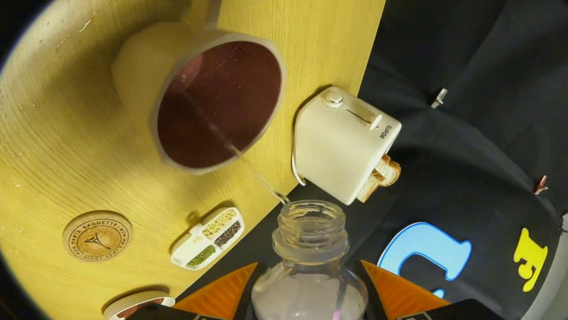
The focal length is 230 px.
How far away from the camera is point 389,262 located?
1.639 ft

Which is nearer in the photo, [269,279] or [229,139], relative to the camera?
[269,279]

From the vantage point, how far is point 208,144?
0.126 m

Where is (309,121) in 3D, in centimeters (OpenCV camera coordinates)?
(4.2, -7.3, 37.3)

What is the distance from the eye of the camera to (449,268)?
1.494 feet

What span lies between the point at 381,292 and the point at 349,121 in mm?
300

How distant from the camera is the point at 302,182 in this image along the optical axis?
0.575 metres

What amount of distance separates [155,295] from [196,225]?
0.199 meters

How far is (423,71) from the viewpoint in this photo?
763 millimetres

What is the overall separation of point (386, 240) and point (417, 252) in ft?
0.353

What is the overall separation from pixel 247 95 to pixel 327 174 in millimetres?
330

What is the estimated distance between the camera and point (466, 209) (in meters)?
0.568

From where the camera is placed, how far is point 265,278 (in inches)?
4.03

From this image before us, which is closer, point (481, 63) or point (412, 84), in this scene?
point (481, 63)

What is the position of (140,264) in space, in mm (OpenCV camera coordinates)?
(-220, 170, 251)

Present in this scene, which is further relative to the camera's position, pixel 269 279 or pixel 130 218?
pixel 130 218

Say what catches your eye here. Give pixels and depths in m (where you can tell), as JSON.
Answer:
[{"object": "round cork coaster", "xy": [97, 236]}, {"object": "pale wooden table", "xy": [52, 139]}, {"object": "white compartmented tray", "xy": [209, 238], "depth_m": 0.356}, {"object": "cream toy toaster", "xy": [345, 143], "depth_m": 0.344}]

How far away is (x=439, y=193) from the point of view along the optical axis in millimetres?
617
